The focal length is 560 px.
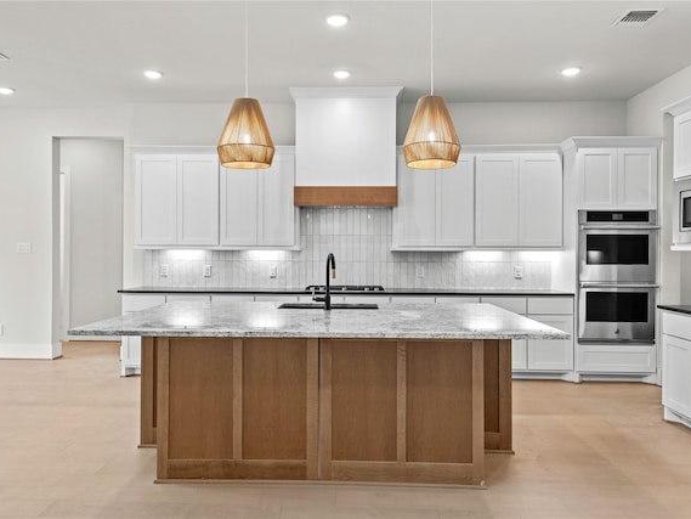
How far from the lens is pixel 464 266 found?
20.1 ft

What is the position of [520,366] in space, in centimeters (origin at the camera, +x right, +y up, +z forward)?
(172, -105, 555)

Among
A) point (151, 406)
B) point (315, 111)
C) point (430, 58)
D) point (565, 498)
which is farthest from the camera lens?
point (315, 111)

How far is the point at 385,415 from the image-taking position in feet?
9.63

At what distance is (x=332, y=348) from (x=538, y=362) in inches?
131

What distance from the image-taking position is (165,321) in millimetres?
2888

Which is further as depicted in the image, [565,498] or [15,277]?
[15,277]

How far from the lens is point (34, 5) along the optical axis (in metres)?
3.72

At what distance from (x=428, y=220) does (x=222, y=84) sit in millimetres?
2443

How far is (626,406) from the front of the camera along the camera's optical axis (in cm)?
463

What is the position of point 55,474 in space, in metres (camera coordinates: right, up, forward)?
(-1.59, -1.18, 3.05)

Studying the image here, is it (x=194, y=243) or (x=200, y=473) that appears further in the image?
(x=194, y=243)

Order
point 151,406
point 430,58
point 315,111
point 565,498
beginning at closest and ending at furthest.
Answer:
point 565,498 < point 151,406 < point 430,58 < point 315,111

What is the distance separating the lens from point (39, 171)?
645 centimetres

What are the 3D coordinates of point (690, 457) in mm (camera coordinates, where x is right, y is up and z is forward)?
(2092, -1201, 3440)

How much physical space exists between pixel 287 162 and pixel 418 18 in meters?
2.22

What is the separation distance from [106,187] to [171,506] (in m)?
6.28

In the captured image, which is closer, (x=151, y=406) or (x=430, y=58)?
(x=151, y=406)

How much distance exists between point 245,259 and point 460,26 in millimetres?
3285

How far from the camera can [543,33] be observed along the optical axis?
419cm

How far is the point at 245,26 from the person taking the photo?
4022mm

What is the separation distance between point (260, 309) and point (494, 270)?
11.0 feet

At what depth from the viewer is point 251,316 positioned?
3132mm
